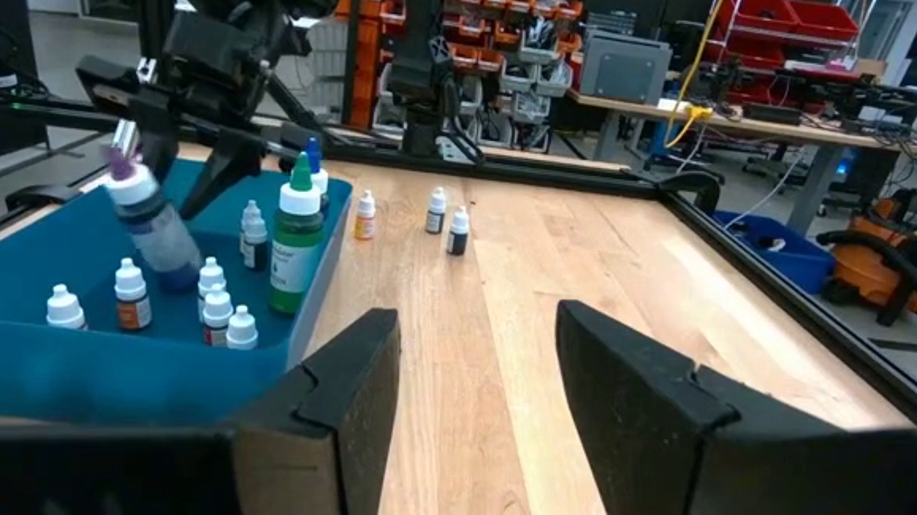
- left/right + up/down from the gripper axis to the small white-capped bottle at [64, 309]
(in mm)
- Left by 208 mm and down by 79 mm
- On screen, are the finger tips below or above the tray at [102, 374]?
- Above
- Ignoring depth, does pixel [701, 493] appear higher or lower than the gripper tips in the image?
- Lower
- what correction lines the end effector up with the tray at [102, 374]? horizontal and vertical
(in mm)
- Left by 162 mm and down by 87 mm
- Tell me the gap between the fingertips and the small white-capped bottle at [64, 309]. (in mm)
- Around 265 mm
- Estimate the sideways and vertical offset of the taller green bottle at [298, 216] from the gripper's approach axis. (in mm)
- Left by 100 mm and down by 55 mm
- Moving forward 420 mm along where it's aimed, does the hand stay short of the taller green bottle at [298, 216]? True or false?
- False
